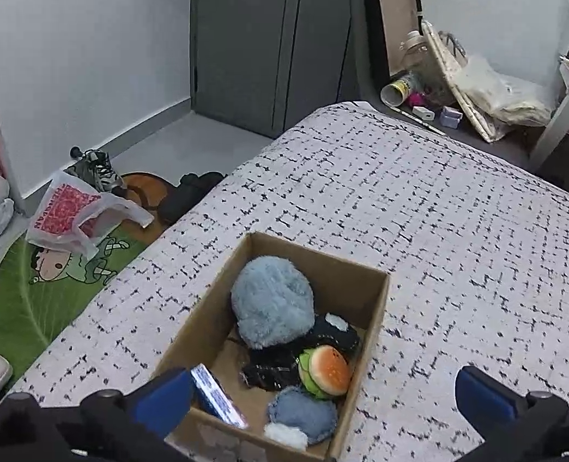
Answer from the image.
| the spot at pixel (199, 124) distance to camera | 168.5 cm. |
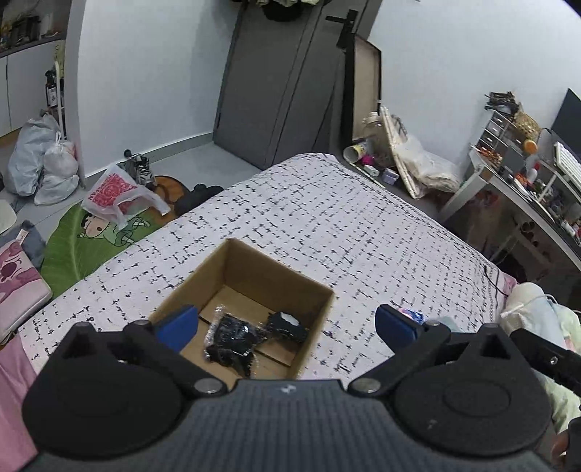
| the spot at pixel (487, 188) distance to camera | 82.1 cm. |
